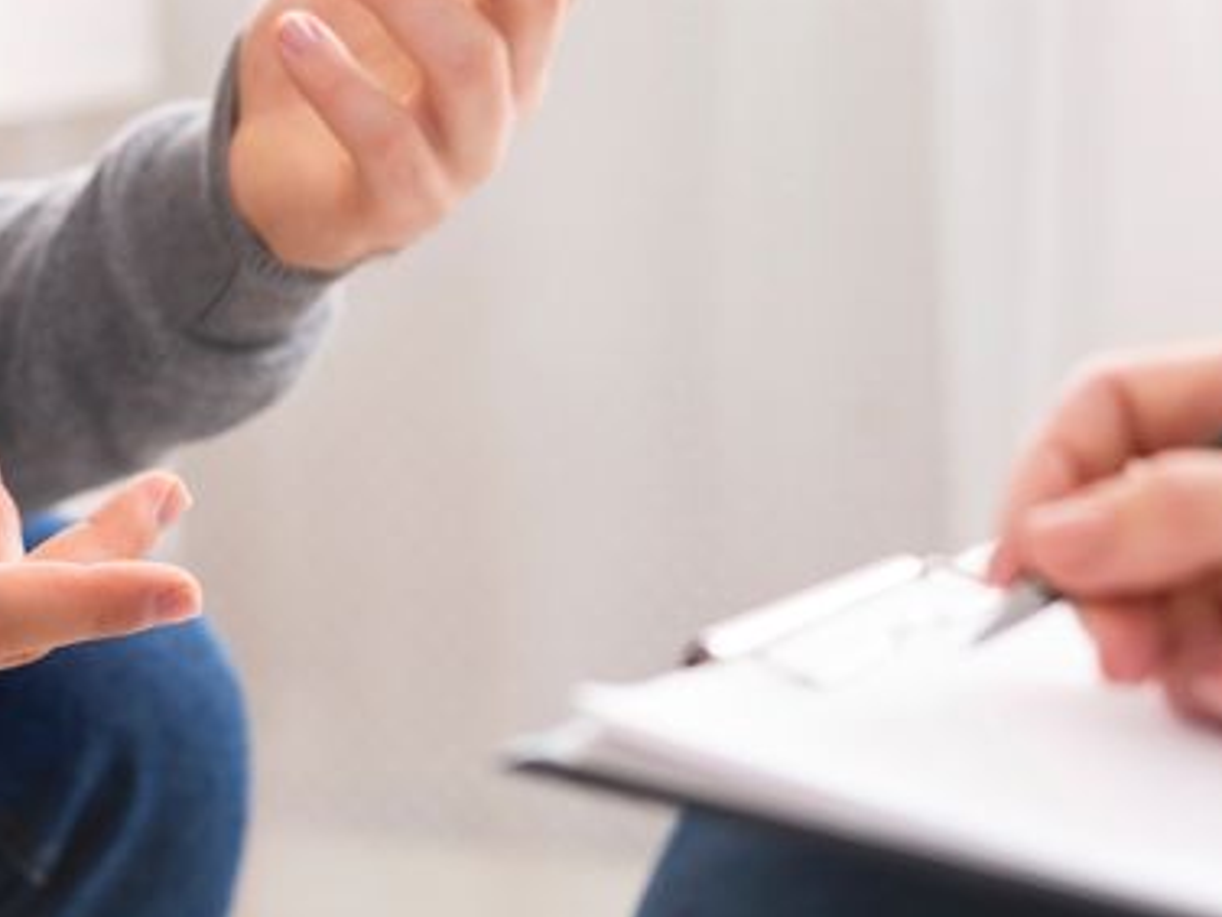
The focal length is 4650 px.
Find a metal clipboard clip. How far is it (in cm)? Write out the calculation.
Location: (859, 619)
Endpoints: (687, 661), (1002, 593)
Span in pixels = √((1002 − 687)² + (661 − 593)²) = 322 px
Physical span ≈ 6.5 cm
Distance from the camera = focal length × physical span / span in pixels = 4650 × 6.5 / 322 = 93.9 cm
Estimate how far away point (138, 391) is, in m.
1.216
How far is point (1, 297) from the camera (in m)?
1.230
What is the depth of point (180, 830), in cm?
121.9
